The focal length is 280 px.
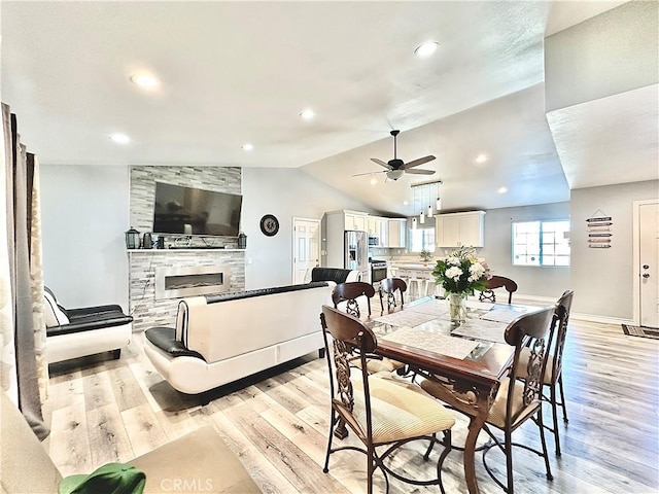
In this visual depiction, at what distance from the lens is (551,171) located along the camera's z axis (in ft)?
17.8

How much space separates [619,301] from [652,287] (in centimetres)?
47

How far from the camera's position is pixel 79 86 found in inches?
85.2

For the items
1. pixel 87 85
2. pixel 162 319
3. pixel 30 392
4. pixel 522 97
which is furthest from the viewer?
pixel 162 319

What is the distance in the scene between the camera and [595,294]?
5117mm

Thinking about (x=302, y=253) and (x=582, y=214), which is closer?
(x=582, y=214)

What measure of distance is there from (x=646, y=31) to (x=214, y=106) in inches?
138

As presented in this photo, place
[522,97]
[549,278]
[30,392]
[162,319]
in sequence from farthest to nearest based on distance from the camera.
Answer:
1. [549,278]
2. [162,319]
3. [522,97]
4. [30,392]

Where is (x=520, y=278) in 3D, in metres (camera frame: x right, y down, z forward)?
(5.03, 0.83, 7.46)

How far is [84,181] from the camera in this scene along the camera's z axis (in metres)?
4.38

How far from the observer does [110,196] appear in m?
4.58

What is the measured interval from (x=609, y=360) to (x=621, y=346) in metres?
0.77

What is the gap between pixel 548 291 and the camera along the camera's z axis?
279 inches

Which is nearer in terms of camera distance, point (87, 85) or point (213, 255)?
point (87, 85)

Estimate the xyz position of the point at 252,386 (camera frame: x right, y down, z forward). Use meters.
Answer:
(-0.76, 1.39, 2.82)

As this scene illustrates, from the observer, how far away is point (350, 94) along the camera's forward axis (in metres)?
2.88

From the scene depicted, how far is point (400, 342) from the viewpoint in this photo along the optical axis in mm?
1705

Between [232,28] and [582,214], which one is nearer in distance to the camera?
[232,28]

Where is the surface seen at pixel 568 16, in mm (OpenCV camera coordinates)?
(1883, -1810, 2227)

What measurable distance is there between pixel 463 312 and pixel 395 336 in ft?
2.49

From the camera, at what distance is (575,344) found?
12.9 feet

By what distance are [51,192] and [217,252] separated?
2533mm

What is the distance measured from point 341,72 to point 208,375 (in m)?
2.84
